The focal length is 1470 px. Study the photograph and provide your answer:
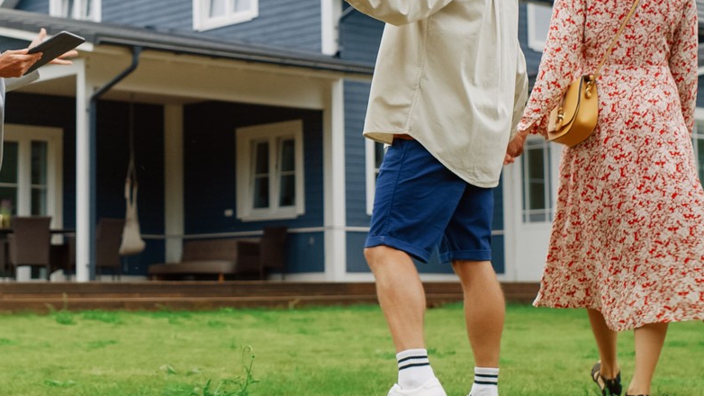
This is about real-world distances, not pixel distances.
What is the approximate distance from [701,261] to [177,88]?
12637 mm

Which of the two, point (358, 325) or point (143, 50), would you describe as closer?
point (358, 325)

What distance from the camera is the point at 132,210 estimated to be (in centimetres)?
1827

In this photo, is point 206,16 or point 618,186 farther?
point 206,16

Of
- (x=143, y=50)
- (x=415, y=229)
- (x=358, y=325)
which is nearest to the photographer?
(x=415, y=229)

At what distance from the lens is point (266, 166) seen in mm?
19815

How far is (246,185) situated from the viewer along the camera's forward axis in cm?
1984

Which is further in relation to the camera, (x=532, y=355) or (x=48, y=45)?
(x=532, y=355)

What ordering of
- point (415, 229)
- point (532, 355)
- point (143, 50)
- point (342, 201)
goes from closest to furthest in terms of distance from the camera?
point (415, 229), point (532, 355), point (143, 50), point (342, 201)

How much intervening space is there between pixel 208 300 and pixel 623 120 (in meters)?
11.0

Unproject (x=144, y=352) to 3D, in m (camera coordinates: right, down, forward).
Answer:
(-1.17, 0.87, 8.30)

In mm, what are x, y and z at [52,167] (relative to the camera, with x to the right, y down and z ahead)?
(-3979, -392, 19335)

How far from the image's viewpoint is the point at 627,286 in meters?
4.92

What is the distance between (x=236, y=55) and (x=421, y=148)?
12.4 metres

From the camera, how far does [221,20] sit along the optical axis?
2064 cm

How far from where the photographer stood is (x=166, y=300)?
15045 millimetres

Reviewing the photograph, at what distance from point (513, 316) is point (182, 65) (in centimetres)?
484

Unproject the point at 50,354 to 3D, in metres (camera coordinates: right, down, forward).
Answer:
(-1.67, 0.87, 8.10)

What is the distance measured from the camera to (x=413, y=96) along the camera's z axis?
14.6 ft

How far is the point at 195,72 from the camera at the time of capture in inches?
673

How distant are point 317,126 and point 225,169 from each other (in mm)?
1748

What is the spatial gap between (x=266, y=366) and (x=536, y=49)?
1496 cm

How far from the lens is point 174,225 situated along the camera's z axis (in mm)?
20542
